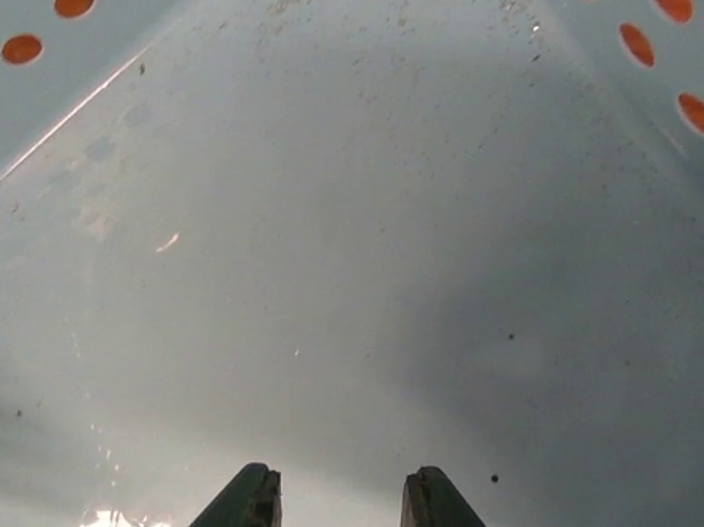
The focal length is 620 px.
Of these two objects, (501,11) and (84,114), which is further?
(84,114)

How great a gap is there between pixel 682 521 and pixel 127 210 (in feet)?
0.446

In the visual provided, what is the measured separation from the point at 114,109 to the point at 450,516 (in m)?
0.121

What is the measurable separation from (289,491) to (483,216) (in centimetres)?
7.3

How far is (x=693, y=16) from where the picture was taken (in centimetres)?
8.7

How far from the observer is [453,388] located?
0.129 meters

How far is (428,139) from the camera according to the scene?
0.131 meters

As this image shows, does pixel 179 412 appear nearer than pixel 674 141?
No

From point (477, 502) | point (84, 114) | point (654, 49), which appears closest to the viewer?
point (654, 49)

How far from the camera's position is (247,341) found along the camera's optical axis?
0.139 meters

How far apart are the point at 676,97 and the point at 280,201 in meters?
0.079

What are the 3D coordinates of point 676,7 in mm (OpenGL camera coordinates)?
(46, 36, -89)

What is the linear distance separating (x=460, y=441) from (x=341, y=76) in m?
0.082

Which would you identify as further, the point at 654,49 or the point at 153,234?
the point at 153,234

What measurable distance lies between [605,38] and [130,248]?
4.33 inches

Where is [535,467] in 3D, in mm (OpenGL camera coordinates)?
(37, -42, -125)

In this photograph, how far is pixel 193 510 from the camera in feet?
0.461

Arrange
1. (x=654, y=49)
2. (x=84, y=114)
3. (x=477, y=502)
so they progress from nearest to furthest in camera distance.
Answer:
(x=654, y=49)
(x=477, y=502)
(x=84, y=114)

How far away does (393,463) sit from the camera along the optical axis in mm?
131

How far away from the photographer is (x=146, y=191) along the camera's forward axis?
14.5 centimetres

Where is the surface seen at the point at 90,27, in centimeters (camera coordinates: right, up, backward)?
(-5.7, 5.2, -13.5)

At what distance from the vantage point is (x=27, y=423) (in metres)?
0.150

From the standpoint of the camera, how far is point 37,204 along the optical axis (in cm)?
15.1
